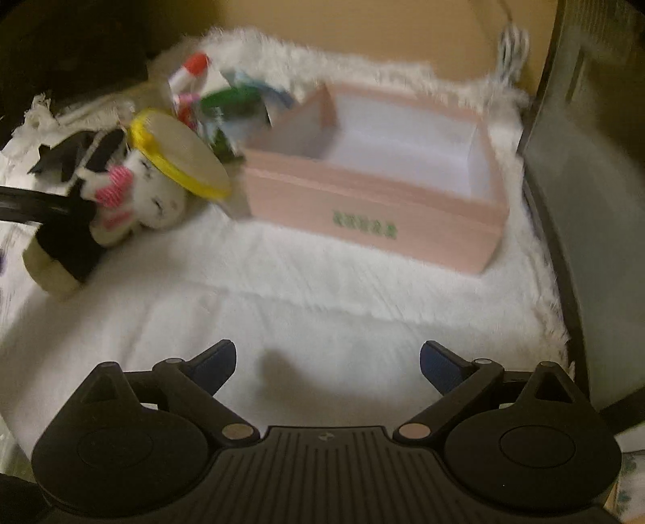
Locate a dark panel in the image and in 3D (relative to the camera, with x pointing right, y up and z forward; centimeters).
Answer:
(583, 202), at (21.3, 5.7, 17.9)

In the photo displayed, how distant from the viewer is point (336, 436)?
55mm

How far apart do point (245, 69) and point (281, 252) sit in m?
0.321

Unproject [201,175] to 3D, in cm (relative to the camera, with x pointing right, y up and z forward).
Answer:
(-9.7, 7.2, 20.4)

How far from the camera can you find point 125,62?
296 millimetres

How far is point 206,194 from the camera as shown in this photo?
0.695ft

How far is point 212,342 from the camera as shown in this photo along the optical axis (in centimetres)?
18.3

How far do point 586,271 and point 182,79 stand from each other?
1.771ft

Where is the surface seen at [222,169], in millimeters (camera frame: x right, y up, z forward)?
(-93, 87, 239)

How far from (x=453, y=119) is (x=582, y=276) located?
24.8 cm

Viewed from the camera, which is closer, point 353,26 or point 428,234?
point 428,234

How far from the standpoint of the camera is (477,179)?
28.0 centimetres

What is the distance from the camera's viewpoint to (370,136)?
1.199 feet

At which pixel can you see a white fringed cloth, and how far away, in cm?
(323, 290), 21.2 cm

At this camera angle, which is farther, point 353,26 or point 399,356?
point 353,26

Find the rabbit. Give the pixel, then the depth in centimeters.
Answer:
(149,197), 21.7 centimeters

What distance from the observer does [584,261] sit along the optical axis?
0.170 m

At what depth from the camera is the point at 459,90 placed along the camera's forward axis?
1.083ft

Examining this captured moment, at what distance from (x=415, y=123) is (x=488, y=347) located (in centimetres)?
28.6

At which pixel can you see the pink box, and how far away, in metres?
(374, 218), 0.222 metres

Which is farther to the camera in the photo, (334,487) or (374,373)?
(374,373)
